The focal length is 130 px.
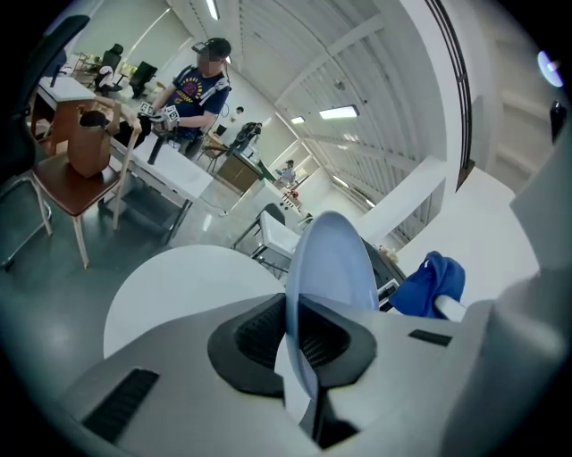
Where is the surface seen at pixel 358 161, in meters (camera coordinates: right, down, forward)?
(2.008, -1.841, 3.242)

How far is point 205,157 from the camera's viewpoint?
9.335 ft

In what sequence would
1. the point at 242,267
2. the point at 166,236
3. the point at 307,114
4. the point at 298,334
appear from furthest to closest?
the point at 307,114
the point at 166,236
the point at 242,267
the point at 298,334

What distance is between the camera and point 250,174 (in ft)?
8.81

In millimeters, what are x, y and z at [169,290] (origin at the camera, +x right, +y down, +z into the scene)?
(-222, 121, 197)

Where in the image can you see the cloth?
(431, 284)

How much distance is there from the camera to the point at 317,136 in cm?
413.8

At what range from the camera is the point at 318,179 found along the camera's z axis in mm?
4707

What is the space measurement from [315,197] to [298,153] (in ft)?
5.62

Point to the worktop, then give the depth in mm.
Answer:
(178, 286), 217 mm

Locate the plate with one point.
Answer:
[332, 260]

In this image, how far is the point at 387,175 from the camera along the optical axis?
8.309 ft

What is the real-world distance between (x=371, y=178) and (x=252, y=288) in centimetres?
423.7

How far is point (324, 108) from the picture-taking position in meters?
2.46

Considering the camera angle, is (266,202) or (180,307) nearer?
(180,307)

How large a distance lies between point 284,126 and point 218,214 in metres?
4.11

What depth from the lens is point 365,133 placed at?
212.7 centimetres

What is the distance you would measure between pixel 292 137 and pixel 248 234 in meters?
4.03

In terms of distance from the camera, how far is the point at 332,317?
2.63 inches

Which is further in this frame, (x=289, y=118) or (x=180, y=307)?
(x=289, y=118)
